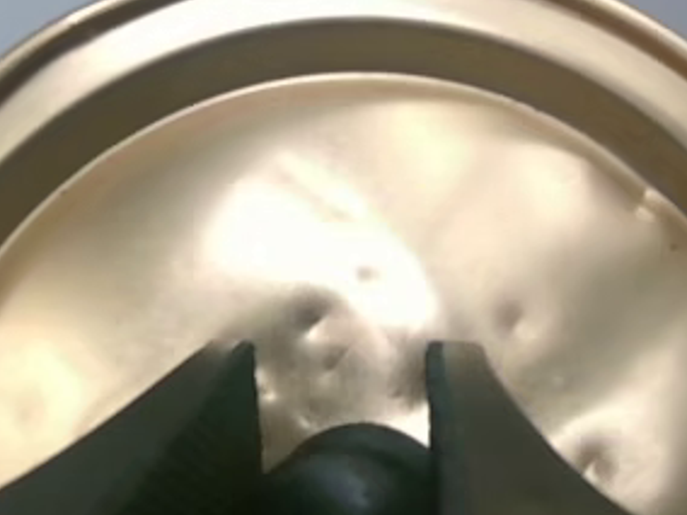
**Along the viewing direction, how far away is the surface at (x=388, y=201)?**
The depth is 0.149 meters.

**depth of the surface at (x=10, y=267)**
0.154 meters, roughly.

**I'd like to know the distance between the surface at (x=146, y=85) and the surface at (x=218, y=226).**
They're about 0.025 meters apart.

